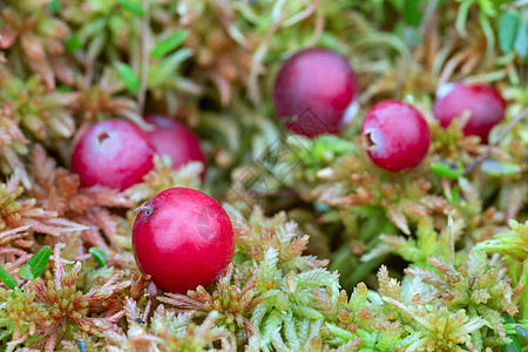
I'm about to grab the ripe red cranberry at pixel (182,239). How wide is it (millimeters)?
=> Approximately 12 mm.
Tell me how far it is between the ripe red cranberry at pixel (182,239) and the green leaf at pixel (508,29). Use millimeters.
=> About 66 mm, straight-line.
